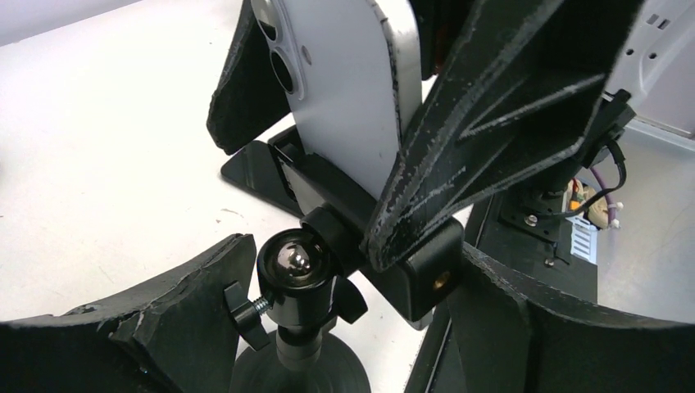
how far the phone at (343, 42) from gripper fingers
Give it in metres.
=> approx. 0.089 m
